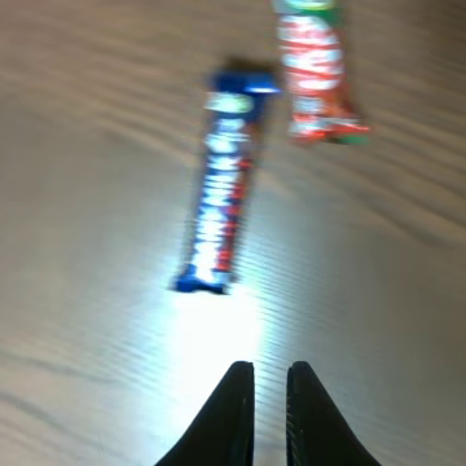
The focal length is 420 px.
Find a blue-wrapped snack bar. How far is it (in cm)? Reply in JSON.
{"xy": [225, 181], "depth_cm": 26.0}
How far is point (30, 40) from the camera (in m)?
0.276
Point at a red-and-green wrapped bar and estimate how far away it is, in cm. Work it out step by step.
Position in the image: (312, 71)
Endpoints: (285, 75), (346, 67)
Span in pixels = √((346 - 285)² + (75 - 67)²) = 62 px
Physical span ≈ 3.7 cm
Distance = focal length · physical span / span in pixels = 420 · 3.7 / 62 = 25.1 cm
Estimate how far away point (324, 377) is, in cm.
30.3
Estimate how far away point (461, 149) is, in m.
0.254
